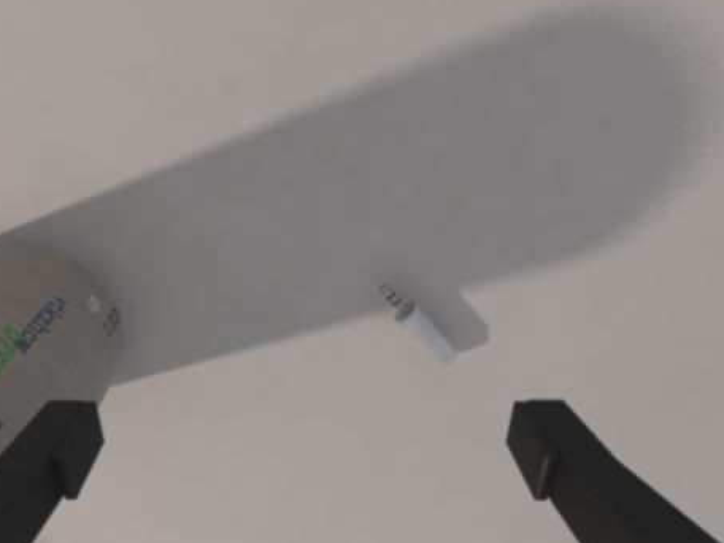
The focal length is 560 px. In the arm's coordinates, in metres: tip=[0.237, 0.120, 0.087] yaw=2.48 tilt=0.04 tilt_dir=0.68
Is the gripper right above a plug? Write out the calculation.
Plug: at (421, 329)
Going straight down, the gripper lands at: (305, 237)
Error right in the image ≈ 0.044 m
Error up in the image ≈ -0.033 m
Image right, in the arm's axes = (cos(yaw), sin(yaw)) = (cos(2.48), sin(2.48)) = (-0.789, 0.614)
Image up, in the arm's axes = (-sin(yaw), cos(yaw)) = (-0.614, -0.789)
Move = error right × image right + error up × image up = 0.044 × (-0.789, 0.614) + (-0.033) × (-0.614, -0.789) = (-0.014, 0.053) m
New position = tip + move = (0.237, 0.120) + (-0.014, 0.053) = (0.223, 0.173) m
Length of the move = √((-0.014)² + 0.053²) = 0.055 m
Lined up (within 0.02 m)? 0.055 ≥ 0.02, so no
